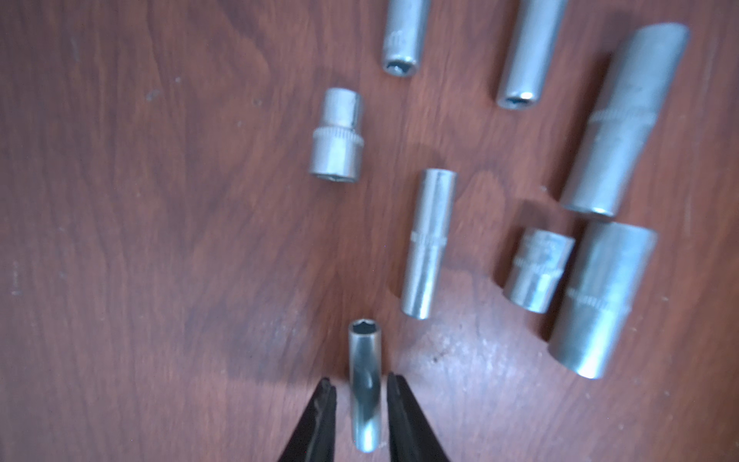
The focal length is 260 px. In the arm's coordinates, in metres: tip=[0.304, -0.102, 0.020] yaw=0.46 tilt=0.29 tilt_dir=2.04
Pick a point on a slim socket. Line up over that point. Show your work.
Slim socket: pixel (361, 348)
Where the gripper would land: (365, 379)
Error right in the image ≈ -0.001 m
Error up in the image ≈ 0.014 m
Image right, in the arm's axes = (cos(yaw), sin(yaw)) = (cos(0.46), sin(0.46)) = (0.896, 0.444)
Image up, in the arm's axes = (-sin(yaw), cos(yaw)) = (-0.444, 0.896)
Move = error right × image right + error up × image up = -0.001 × (0.896, 0.444) + 0.014 × (-0.444, 0.896) = (-0.007, 0.012) m
New position = tip + move = (0.304, -0.102) + (-0.007, 0.012) = (0.297, -0.090) m
Length of the move = √((-0.007)² + 0.012²) = 0.014 m
Lined up already (within 0.02 m)? 0.014 < 0.02, so yes
